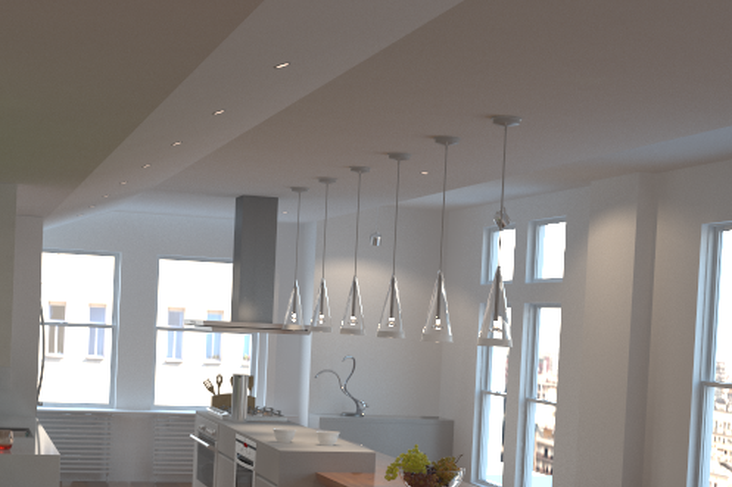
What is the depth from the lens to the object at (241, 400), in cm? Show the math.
Opposite edges: (241, 374), (239, 421)
Actual size across the line of sight ≈ 35.0 cm
Apparent size = √((241 − 239)² + (421 − 374)²) = 47 px
Focal length ≈ 1310 px
Distance = focal length × actual size / apparent size = 1310 × 35.0 / 47 = 975.5 cm
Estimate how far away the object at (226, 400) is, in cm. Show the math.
Opposite edges: (210, 404), (255, 401)
Actual size across the line of sight ≈ 36.3 cm
Apparent size = √((255 − 210)² + (404 − 401)²) = 45 px
Distance = focal length × actual size / apparent size = 1310 × 36.3 / 45 = 1056.7 cm
